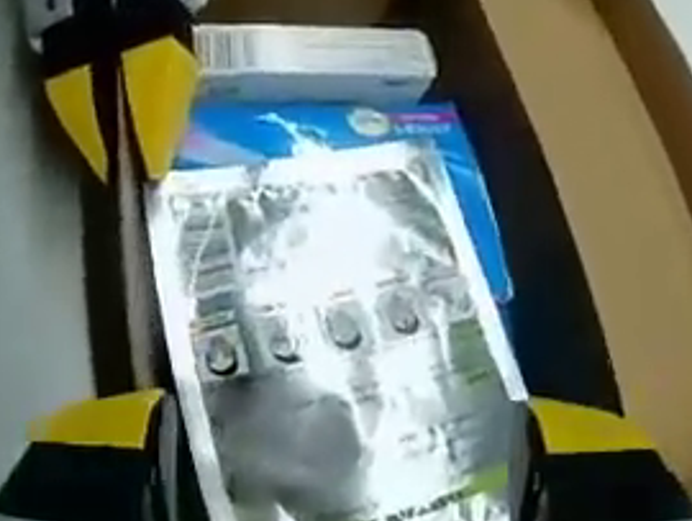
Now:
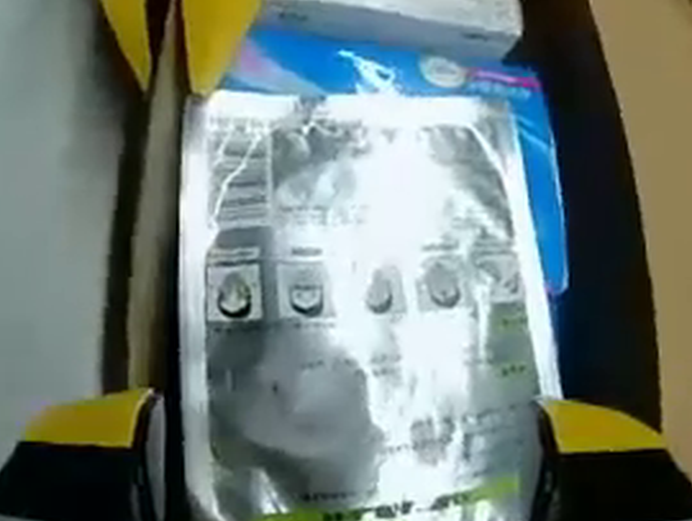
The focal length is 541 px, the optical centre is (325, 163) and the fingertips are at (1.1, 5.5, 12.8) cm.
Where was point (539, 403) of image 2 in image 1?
[525, 410]
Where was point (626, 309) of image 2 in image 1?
[567, 299]
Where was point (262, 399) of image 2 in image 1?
[264, 442]
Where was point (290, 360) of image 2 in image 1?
[282, 404]
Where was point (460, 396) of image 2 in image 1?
[436, 407]
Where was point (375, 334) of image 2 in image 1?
[351, 368]
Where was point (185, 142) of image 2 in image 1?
[150, 224]
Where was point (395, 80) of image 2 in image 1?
[328, 137]
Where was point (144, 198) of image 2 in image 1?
[128, 282]
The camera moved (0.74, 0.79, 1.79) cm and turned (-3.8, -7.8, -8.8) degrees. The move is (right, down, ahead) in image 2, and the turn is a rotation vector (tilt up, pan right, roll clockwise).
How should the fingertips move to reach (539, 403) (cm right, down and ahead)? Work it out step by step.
Match in image 1: (525, 410)
Lens distortion: too large to triangulate
Depth by eye ≈ 10.5 cm
Right of the camera ≈ 4.7 cm
Down from the camera ≈ 5.3 cm
From the fingertips = (right, down, depth) − fingertips = (4.7, 5.3, 10.5) − (1.1, 5.5, 12.8) = (3.6, -0.2, -2.3) cm
Between the fingers? maybe
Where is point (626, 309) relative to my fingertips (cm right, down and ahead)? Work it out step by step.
Match in image 1: (567, 299)
Lens distortion: too large to triangulate
Depth by eye ≈ 15.2 cm
Right of the camera ≈ 9.8 cm
Down from the camera ≈ 4.7 cm
From the fingertips = (right, down, depth) − fingertips = (9.8, 4.7, 15.2) − (1.1, 5.5, 12.8) = (8.7, -0.8, 2.4) cm
Between the fingers? no
